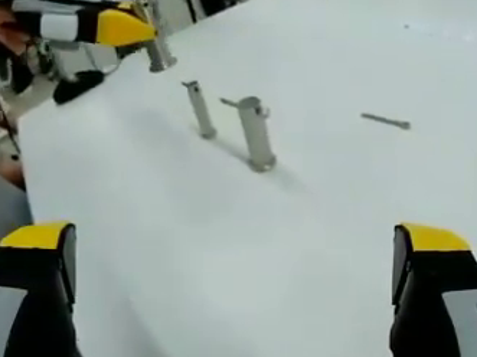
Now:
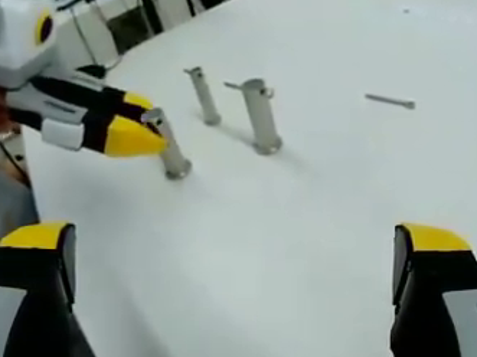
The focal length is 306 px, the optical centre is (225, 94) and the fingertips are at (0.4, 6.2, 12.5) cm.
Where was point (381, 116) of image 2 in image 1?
[376, 135]
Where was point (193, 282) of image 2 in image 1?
[187, 292]
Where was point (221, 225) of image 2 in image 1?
[214, 238]
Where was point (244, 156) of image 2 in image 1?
[238, 171]
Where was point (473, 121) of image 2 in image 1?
[469, 142]
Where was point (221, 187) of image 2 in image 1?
[216, 200]
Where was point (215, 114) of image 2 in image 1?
[211, 128]
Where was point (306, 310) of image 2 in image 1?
[297, 323]
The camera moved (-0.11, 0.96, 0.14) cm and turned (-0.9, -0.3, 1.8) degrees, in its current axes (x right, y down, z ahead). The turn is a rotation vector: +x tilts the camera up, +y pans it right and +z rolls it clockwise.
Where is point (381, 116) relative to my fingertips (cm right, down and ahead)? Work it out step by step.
In image 1: (376, 135)
Lens distortion: too large to triangulate
Depth ≈ 25.7 cm
Right of the camera ≈ 14.4 cm
Down from the camera ≈ 2.0 cm
Offset = (right, down, depth) − fingertips = (14.4, 2.0, 25.7) − (0.4, 6.2, 12.5) = (14.0, -4.2, 13.2) cm
Between the fingers? no
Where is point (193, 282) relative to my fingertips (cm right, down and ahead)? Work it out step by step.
In image 1: (187, 292)
Lens distortion: too large to triangulate
Depth ≈ 17.1 cm
Right of the camera ≈ -2.1 cm
Down from the camera ≈ 12.3 cm
Offset = (right, down, depth) − fingertips = (-2.1, 12.3, 17.1) − (0.4, 6.2, 12.5) = (-2.5, 6.1, 4.6) cm
Between the fingers? no
